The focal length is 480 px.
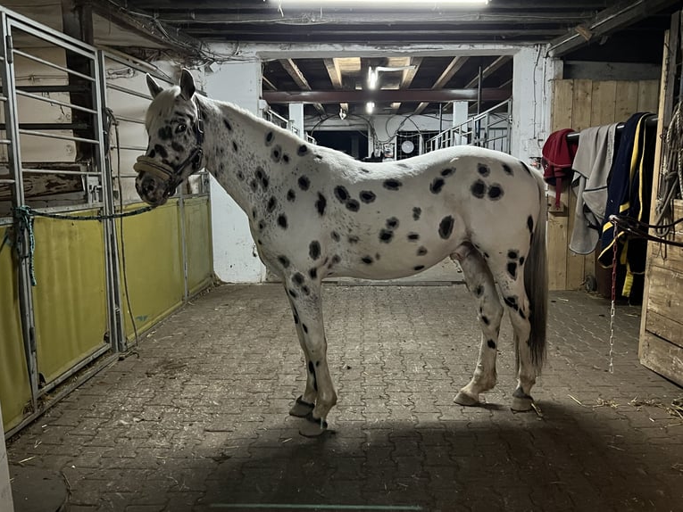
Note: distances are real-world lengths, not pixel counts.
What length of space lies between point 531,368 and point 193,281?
12.4 feet

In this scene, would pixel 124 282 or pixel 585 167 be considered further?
pixel 585 167

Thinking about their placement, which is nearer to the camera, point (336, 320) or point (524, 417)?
point (524, 417)

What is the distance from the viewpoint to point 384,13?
15.0ft

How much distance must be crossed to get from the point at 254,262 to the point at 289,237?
3.78m

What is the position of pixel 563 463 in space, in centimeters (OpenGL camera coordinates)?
(96, -90, -206)

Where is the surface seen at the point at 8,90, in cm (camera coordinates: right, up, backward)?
(-170, 85, -242)

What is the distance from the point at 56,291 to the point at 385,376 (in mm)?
2056

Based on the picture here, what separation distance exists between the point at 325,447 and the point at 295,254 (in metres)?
0.91

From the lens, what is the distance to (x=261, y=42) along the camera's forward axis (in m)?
5.44

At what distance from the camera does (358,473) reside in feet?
6.57

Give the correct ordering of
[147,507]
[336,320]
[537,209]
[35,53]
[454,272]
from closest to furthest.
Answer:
[147,507] → [537,209] → [336,320] → [35,53] → [454,272]

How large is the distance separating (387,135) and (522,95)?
7569 millimetres

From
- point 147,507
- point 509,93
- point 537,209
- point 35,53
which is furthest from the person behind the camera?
point 509,93

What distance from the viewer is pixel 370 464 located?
2067 millimetres

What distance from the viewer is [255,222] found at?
2.30 metres

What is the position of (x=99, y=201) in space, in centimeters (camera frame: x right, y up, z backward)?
(-170, 38, -333)

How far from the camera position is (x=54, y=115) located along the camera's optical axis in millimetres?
5458

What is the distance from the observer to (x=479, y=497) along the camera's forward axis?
183 centimetres

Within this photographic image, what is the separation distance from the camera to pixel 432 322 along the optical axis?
4.25 metres

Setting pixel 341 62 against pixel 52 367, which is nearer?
pixel 52 367

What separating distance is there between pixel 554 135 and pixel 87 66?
4.46 m

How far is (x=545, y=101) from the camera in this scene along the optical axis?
215 inches
